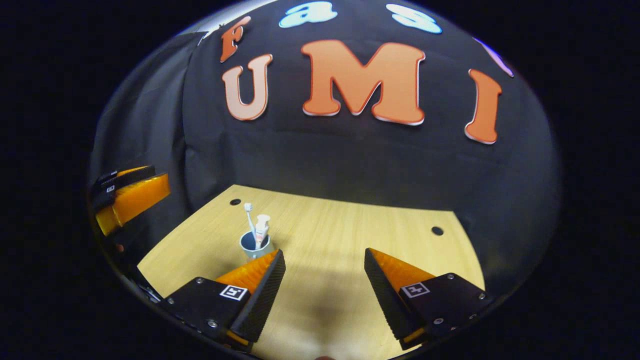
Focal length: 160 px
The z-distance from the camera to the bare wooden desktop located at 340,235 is 48 centimeters.
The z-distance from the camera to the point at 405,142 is 43 centimeters.
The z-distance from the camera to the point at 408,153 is 45 centimeters.
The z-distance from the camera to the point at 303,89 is 43 centimeters.
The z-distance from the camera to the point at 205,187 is 72 centimeters.
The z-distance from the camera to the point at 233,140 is 64 centimeters.
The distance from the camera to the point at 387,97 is 37 centimeters.
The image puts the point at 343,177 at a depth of 57 centimeters.
